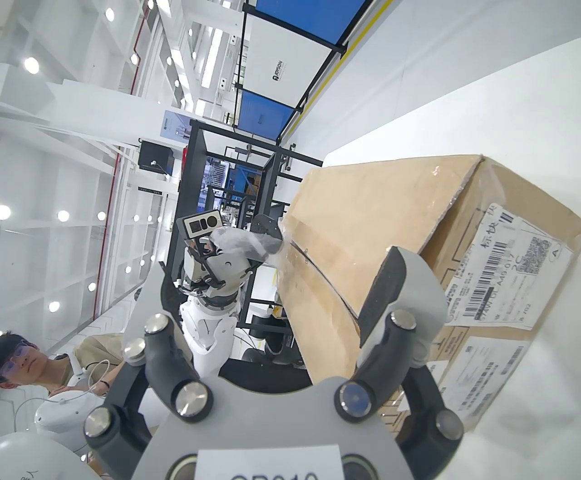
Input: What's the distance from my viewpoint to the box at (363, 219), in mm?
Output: Approx. 188mm.
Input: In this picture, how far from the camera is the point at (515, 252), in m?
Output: Approx. 0.137m.
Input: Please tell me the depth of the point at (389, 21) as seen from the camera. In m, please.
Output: Approx. 1.599m.
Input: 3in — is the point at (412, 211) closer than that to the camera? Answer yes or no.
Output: No.
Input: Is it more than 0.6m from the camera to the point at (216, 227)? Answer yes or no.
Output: No.
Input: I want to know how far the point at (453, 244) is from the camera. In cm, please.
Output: Approx. 12.6cm.
